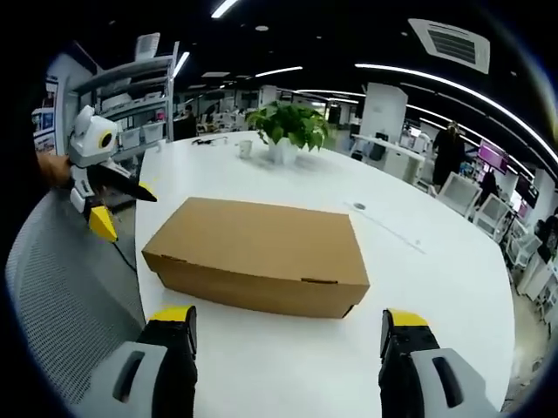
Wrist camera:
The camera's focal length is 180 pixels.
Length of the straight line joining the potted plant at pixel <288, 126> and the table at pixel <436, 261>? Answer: About 0.70 m, straight-line.
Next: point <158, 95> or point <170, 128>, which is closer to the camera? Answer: The nearer one is point <170, 128>.
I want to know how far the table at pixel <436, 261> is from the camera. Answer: Approximately 0.36 m.
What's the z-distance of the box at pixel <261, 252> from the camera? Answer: Somewhere near 0.22 m.
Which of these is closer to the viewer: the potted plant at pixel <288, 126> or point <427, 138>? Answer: The potted plant at pixel <288, 126>, it seems.
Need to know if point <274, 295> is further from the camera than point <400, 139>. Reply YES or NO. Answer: NO
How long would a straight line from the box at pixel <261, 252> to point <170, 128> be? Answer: About 2.20 m, straight-line.
